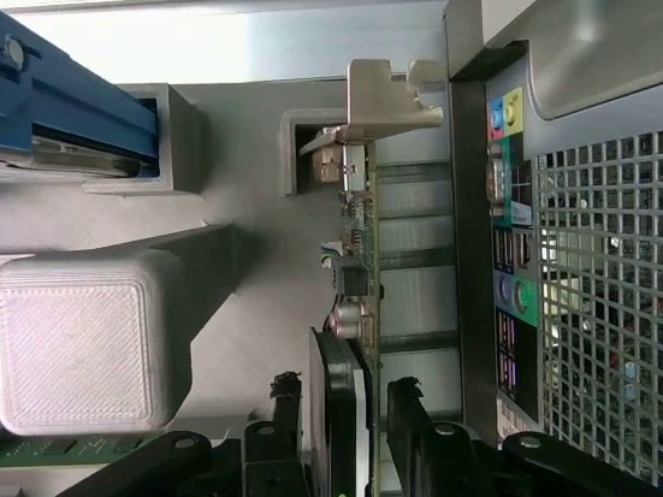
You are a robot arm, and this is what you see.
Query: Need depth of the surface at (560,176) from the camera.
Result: I'd estimate 149 millimetres.
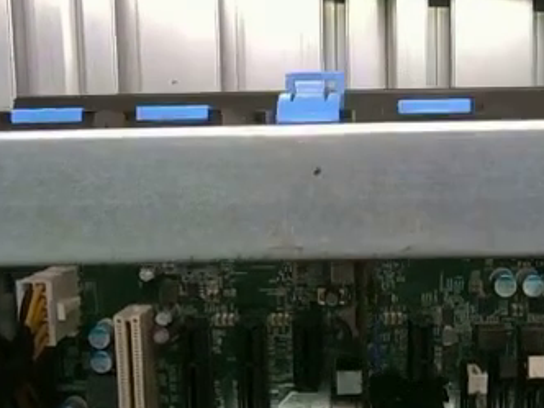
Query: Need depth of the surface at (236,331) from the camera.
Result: I'd estimate 239 millimetres.
